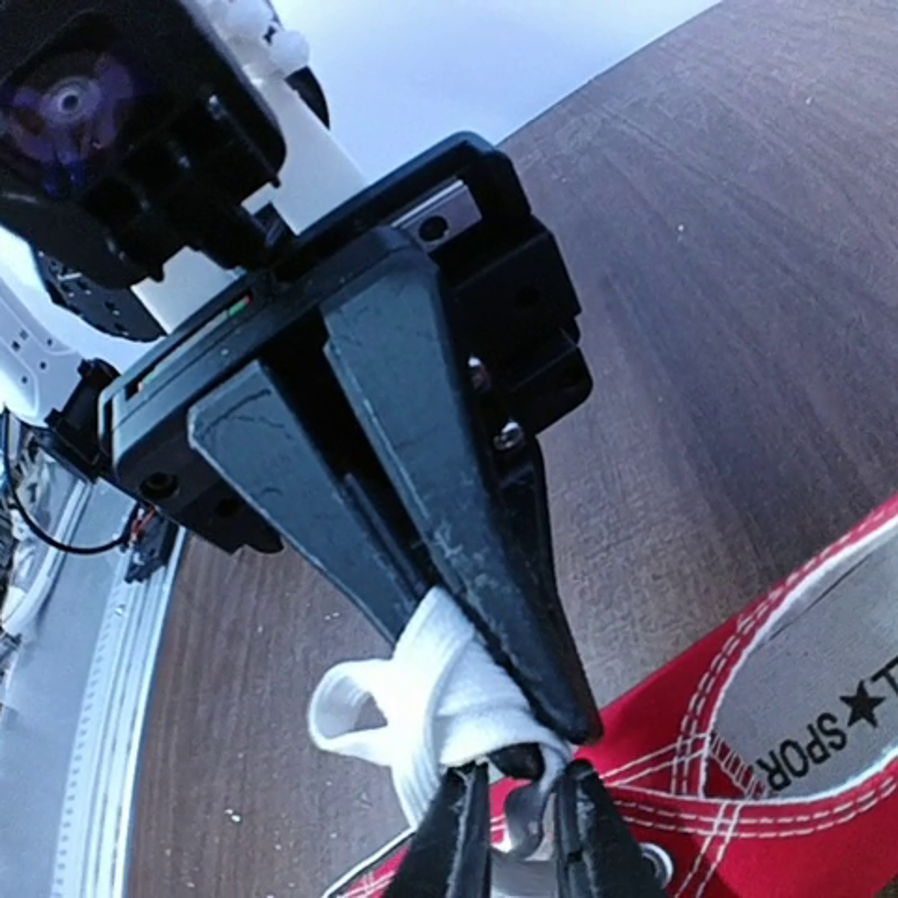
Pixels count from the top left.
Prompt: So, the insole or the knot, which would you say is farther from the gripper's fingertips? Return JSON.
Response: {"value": "insole"}

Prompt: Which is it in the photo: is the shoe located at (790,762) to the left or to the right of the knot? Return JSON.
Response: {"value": "right"}

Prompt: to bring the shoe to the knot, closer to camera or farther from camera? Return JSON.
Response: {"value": "closer"}

